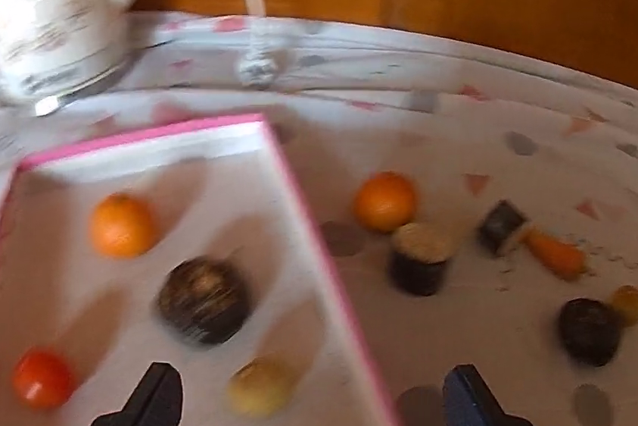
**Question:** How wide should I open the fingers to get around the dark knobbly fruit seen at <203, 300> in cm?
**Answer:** 4.5 cm.

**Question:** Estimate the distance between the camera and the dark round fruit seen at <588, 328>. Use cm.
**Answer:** 22.6 cm.

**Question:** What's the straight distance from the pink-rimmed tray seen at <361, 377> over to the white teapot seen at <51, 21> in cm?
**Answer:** 38.4 cm.

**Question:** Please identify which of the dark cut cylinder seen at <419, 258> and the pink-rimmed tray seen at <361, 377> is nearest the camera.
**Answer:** The pink-rimmed tray.

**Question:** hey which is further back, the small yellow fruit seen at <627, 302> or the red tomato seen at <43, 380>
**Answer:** The small yellow fruit.

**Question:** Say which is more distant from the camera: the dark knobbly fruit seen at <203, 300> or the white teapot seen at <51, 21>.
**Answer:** The white teapot.

